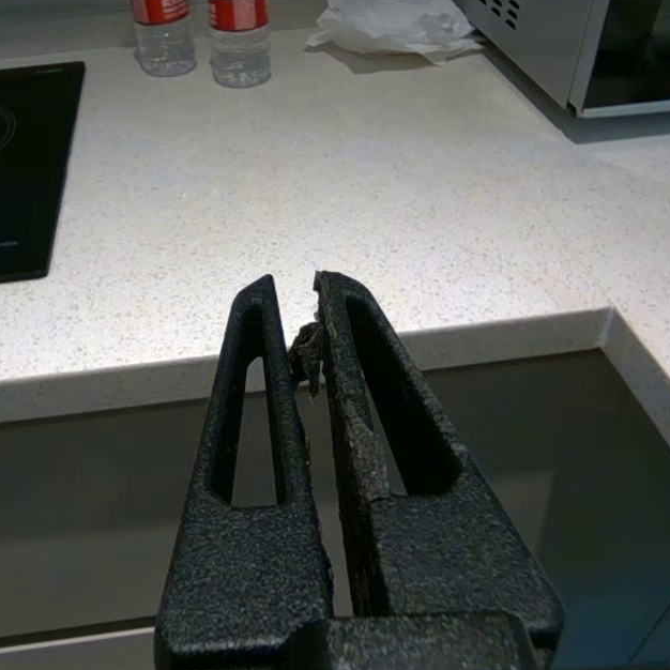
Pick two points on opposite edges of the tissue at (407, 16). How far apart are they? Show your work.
Actual span ≈ 17.1 cm
Edge pixels: (327, 5), (470, 25)
Apparent span = √((470 − 327)² + (25 − 5)²) = 144 px
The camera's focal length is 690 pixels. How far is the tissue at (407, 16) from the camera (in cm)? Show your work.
Depth = focal length × actual span / apparent span = 690 × 17.1 / 144 = 81.9 cm
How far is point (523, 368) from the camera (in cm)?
49.4
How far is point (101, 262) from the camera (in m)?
0.526
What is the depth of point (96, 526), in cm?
57.5
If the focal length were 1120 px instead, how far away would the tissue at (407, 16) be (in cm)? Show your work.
Depth = focal length × actual span / apparent span = 1120 × 17.1 / 144 = 133.0 cm
